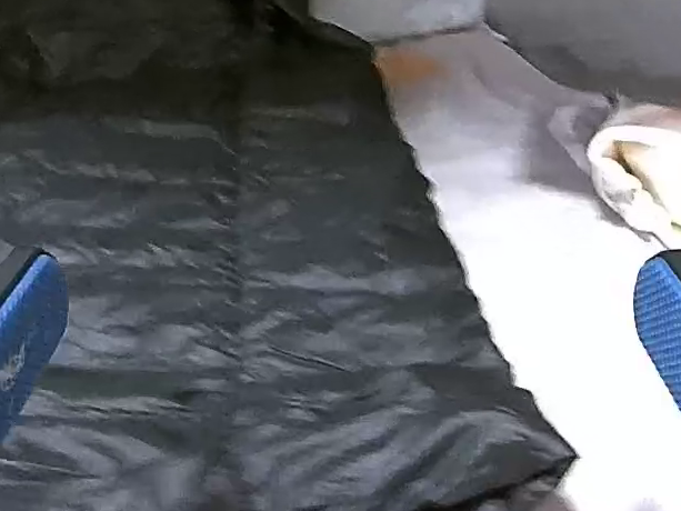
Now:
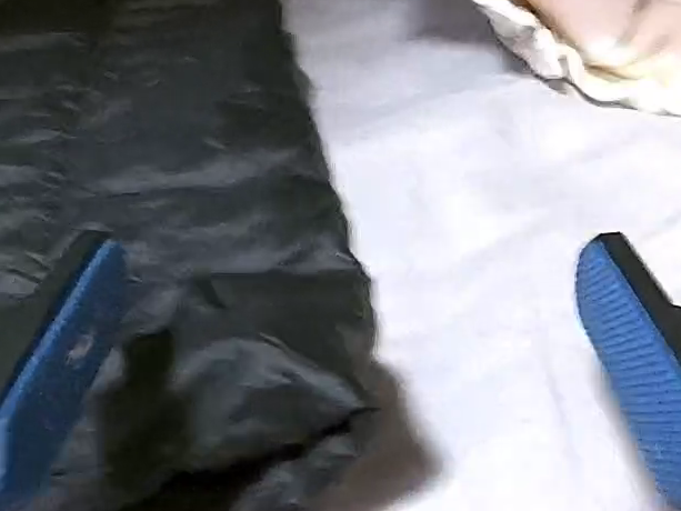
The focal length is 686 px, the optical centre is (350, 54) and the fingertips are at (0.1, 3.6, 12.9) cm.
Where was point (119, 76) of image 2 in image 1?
[269, 179]
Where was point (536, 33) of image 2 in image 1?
[636, 194]
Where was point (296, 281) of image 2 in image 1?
[473, 373]
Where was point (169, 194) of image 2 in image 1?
[350, 296]
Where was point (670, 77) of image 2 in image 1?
out of view
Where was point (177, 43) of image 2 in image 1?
[321, 158]
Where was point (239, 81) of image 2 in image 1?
[394, 205]
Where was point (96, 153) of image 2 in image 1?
[266, 249]
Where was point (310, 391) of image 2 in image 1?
[536, 445]
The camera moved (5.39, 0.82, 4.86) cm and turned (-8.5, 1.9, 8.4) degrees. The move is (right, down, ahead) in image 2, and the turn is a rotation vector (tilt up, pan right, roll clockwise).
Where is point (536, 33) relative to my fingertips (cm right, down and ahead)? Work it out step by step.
In image 1: (636, 194)
Lens distortion: too large to triangulate
Depth ≈ 23.4 cm
Right of the camera ≈ 6.5 cm
Down from the camera ≈ -0.7 cm
Offset = (right, down, depth) - fingertips = (6.5, -0.7, 23.4) - (0.1, 3.6, 12.9) = (6.4, -4.3, 10.5) cm
Would the fingertips close on that exact spot? no
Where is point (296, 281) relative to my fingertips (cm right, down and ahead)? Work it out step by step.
In image 1: (473, 373)
Lens distortion: too large to triangulate
Depth ≈ 15.2 cm
Right of the camera ≈ -1.3 cm
Down from the camera ≈ 5.2 cm
Offset = (right, down, depth) - fingertips = (-1.3, 5.2, 15.2) - (0.1, 3.6, 12.9) = (-1.4, 1.6, 2.3) cm
Would the fingertips close on that exact spot? no
